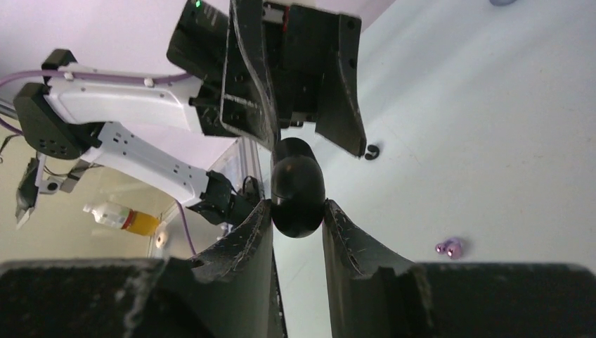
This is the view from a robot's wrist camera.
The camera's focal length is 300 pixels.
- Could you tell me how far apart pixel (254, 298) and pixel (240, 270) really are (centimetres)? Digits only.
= 1.3
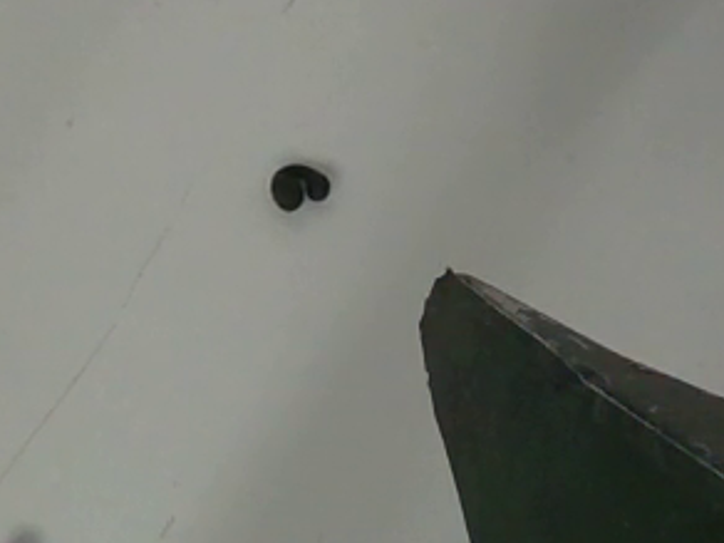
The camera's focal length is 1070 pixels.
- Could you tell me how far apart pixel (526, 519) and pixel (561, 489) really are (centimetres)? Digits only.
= 1.0
